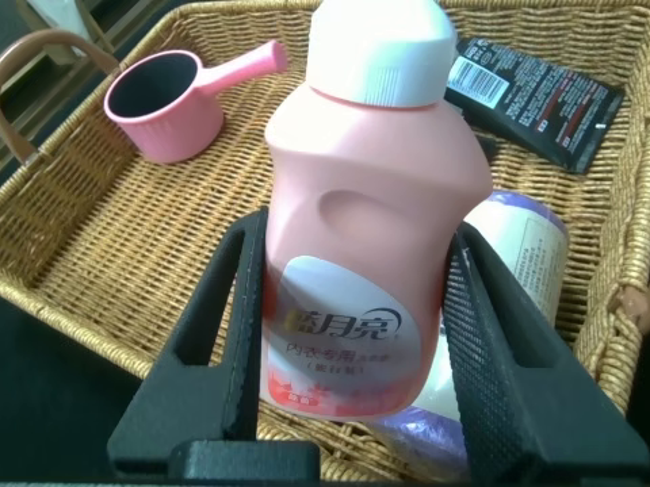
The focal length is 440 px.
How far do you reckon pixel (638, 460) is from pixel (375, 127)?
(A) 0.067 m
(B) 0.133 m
(A)

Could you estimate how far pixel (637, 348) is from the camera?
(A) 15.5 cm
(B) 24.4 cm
(A)

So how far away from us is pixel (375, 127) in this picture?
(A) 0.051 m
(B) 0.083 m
(B)

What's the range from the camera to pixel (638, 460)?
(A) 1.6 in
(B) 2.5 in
(B)

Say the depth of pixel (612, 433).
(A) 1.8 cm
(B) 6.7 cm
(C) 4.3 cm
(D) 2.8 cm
(B)

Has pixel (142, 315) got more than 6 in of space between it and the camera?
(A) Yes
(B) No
(A)

